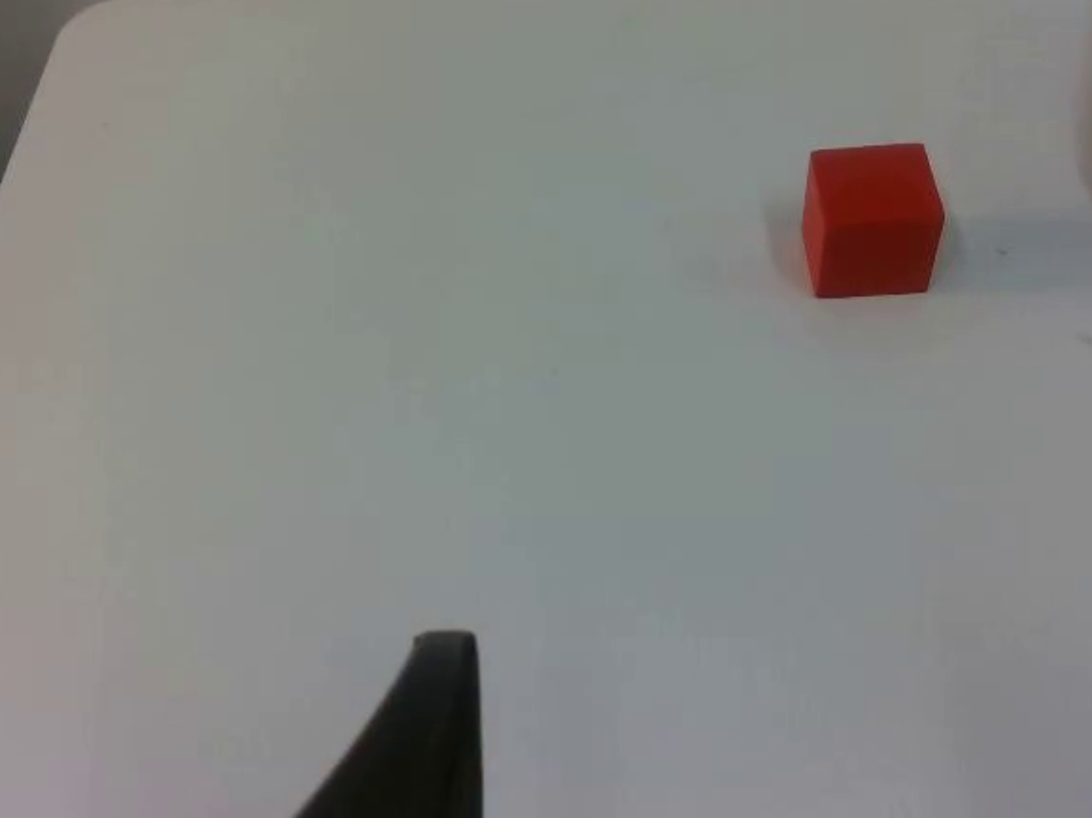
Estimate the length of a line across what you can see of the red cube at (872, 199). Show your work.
Physical span ≈ 6.5 cm
Endpoints: (870, 147), (876, 293)
Span in pixels = √((876 − 870)² + (293 − 147)²) = 146 px
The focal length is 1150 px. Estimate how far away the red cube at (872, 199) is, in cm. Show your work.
Depth = focal length × physical span / span in pixels = 1150 × 6.5 / 146 = 51.2 cm
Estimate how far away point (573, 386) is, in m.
0.514
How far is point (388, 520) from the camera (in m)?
0.477
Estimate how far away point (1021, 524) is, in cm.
44.7
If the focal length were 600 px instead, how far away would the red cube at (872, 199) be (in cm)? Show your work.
Depth = focal length × physical span / span in pixels = 600 × 6.5 / 146 = 26.7 cm
